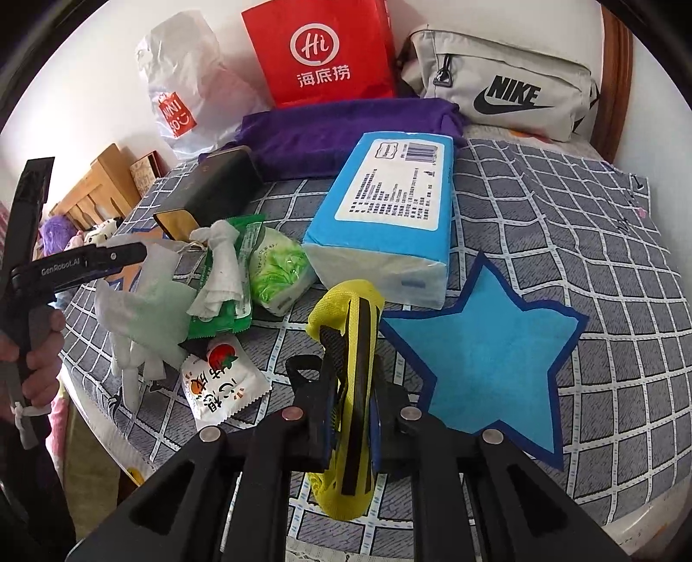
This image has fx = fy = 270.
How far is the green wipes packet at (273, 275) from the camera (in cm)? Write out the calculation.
Physical span ≈ 5.5 cm
Opposite edges: (256, 302), (297, 242)
Span in pixels = √((297 − 256)² + (302 − 242)²) = 73 px
Depth = focal length × physical span ÷ span in pixels = 270 × 5.5 ÷ 73 = 20.3 cm
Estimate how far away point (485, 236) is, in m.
0.205
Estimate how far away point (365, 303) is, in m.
0.117
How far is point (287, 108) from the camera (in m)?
0.400
